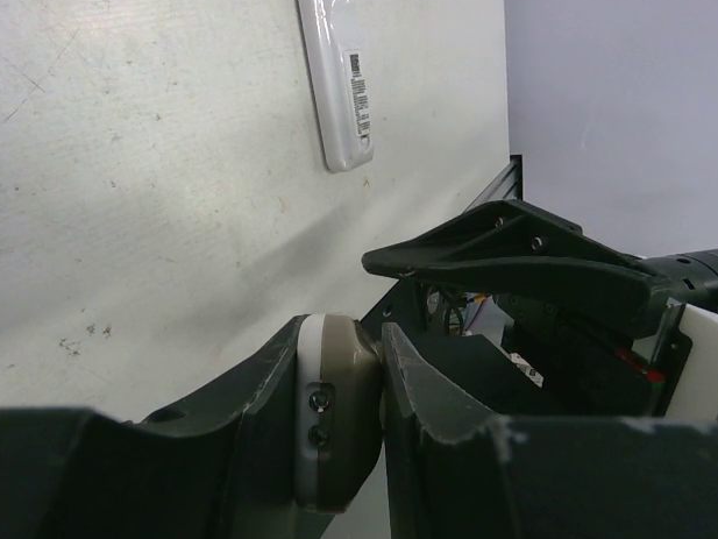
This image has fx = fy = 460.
Between the point at (271, 383) and the point at (584, 325), the one closer to the camera is the point at (271, 383).
The point at (392, 59) and the point at (367, 366) are 35 cm apart.
The distance from the camera to the point at (466, 406) is 8 cm.
